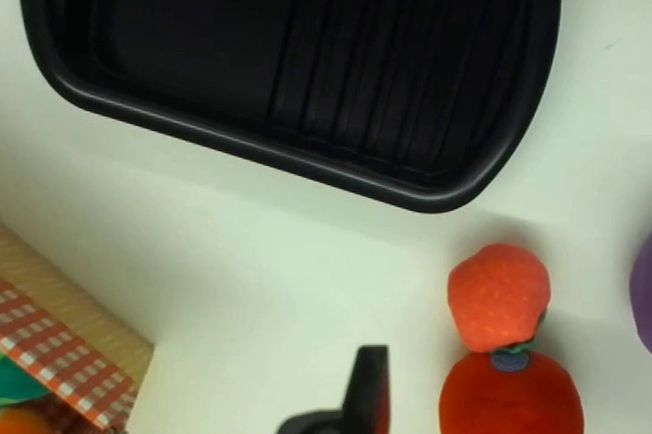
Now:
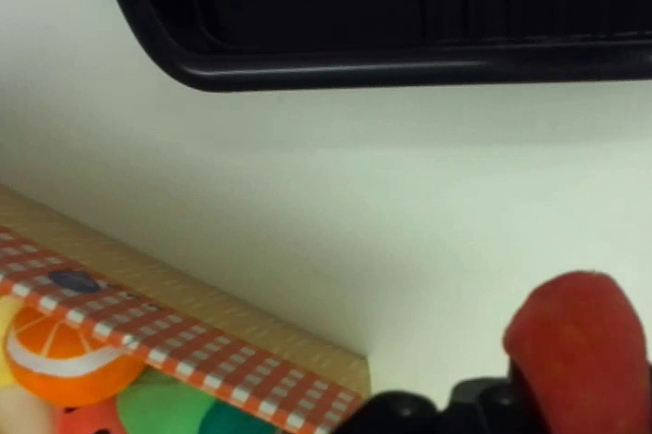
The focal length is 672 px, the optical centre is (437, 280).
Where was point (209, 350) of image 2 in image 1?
[13, 315]
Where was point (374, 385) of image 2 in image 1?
[150, 374]
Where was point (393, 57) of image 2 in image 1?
[233, 133]
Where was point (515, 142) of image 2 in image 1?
[316, 219]
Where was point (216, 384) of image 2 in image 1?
[9, 345]
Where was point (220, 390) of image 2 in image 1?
[11, 351]
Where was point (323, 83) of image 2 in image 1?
[174, 133]
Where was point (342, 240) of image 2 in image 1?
[161, 249]
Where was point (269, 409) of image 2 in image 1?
[47, 375]
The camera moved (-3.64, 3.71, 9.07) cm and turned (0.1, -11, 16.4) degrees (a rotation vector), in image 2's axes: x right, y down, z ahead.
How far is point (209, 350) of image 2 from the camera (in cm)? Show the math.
Match in image 1: (13, 315)
Lens distortion: small
Without the rotation = (13, 315) rotated by (-0.1, 11, -16.4) degrees = (198, 403)
Shift in y = 403 - 350 = 53 px
Pixels from centre = 403 - 280 = 123 px
Depth = (focal length * move down - pixels from centre * move ahead) / shift = (672 * 3.71 - 123 * 9.07) / 53 = (2493.12 - 1115.61) / 53 = 1377.51 / 53 = 26.0 cm
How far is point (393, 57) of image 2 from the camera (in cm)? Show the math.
Match in image 1: (233, 133)
Lens distortion: small
Without the rotation = (233, 133) rotated by (-0.1, 11, -16.4) degrees = (335, 183)
Shift in y = 183 - 57 = 126 px
Pixels from centre = 183 - 280 = -97 px
Depth = (focal length * move down - pixels from centre * move ahead) / shift = (672 * 3.71 - (-97) * 9.07) / 126 = (2493.12 - (-879.79)) / 126 = 3372.91 / 126 = 26.8 cm
